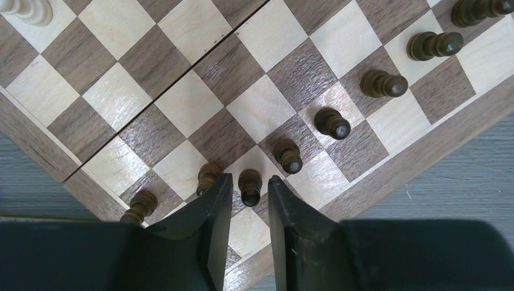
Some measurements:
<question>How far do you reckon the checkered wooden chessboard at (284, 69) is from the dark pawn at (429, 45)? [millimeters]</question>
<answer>~75 mm</answer>
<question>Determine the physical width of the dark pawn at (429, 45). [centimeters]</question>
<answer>~1.1 cm</answer>
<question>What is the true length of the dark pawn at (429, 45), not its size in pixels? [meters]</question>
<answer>~0.027 m</answer>
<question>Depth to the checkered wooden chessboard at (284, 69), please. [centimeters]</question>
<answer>~14.9 cm</answer>
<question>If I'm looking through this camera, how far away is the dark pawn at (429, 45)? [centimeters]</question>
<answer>~13.4 cm</answer>
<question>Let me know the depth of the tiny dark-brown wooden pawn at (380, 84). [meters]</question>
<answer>~0.134 m</answer>
